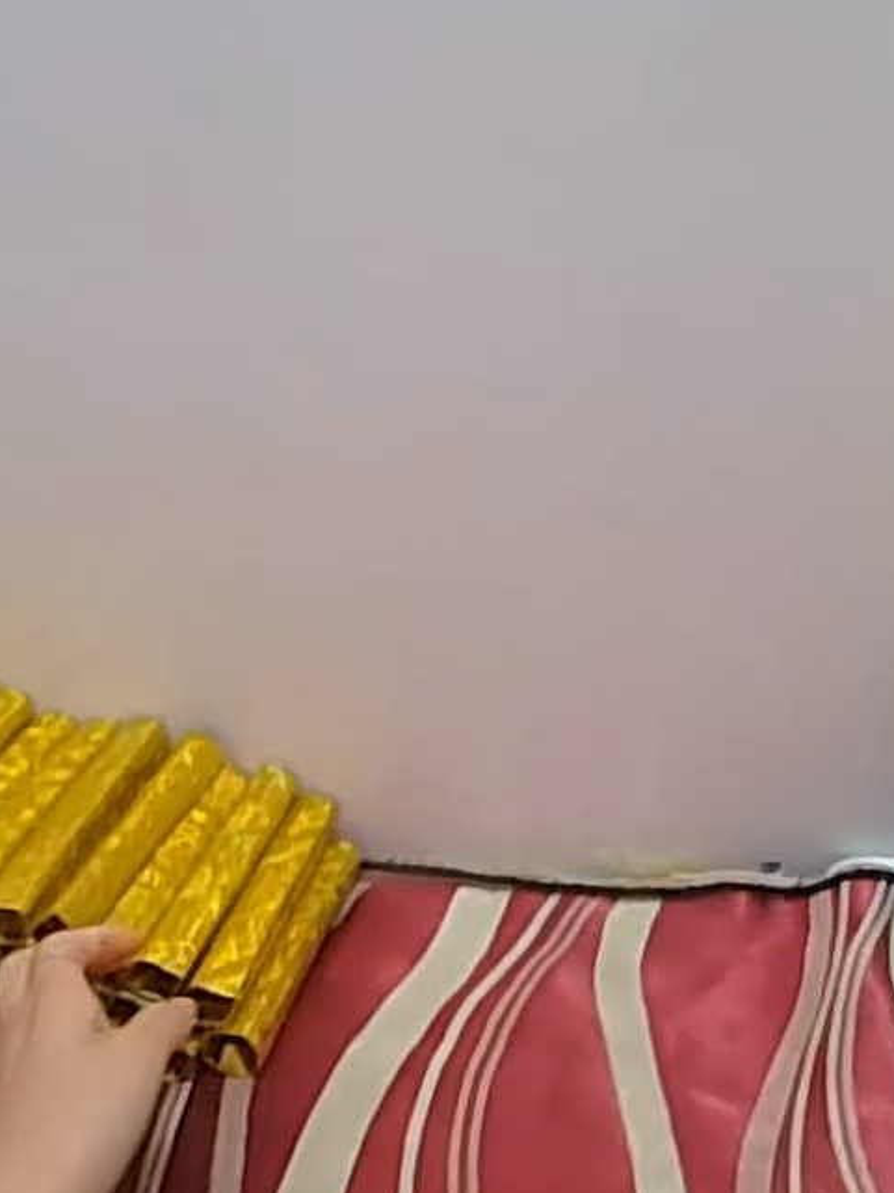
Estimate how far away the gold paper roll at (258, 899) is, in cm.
57.9
